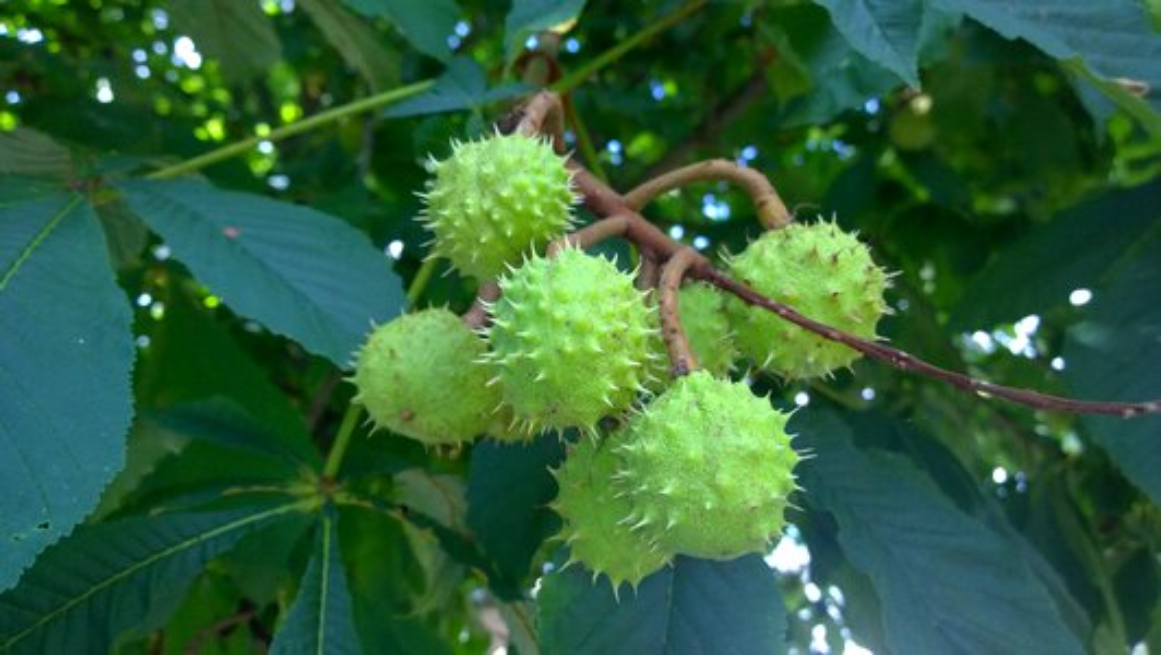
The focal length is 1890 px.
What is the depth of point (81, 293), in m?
0.531
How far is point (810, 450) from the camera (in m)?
0.587
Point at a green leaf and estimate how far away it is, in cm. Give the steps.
Position in the image: (276, 263)
Endpoints: (123, 184), (391, 317)
Size in the image = sqrt((391 - 123)^2 + (317 - 184)^2) = 299 px
Real size: about 9.3 cm
Depth = focal length * real size / size in the image = 1890 * 9.3 / 299 = 58.8 cm
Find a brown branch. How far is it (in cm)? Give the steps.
Position in the image: (712, 173)
Endpoints: (627, 193), (780, 197)
Size in the image = sqrt((780 - 627)^2 + (197 - 193)^2) = 153 px
Real size: about 4.5 cm
Depth = focal length * real size / size in the image = 1890 * 4.5 / 153 = 55.6 cm
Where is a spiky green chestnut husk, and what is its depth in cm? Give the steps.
Position in the image: (708, 470)
Endpoints: (692, 374), (721, 557)
Size in the image = sqrt((721 - 692)^2 + (557 - 374)^2) = 185 px
Real size: about 4.7 cm
Depth = focal length * real size / size in the image = 1890 * 4.7 / 185 = 48.0 cm
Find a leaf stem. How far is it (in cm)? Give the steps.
Position in the image: (291, 129)
Endpoints: (147, 177), (433, 81)
Size in the image = sqrt((433 - 147)^2 + (177 - 81)^2) = 302 px
Real size: about 10.3 cm
Depth = focal length * real size / size in the image = 1890 * 10.3 / 302 = 64.5 cm
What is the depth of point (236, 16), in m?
0.771
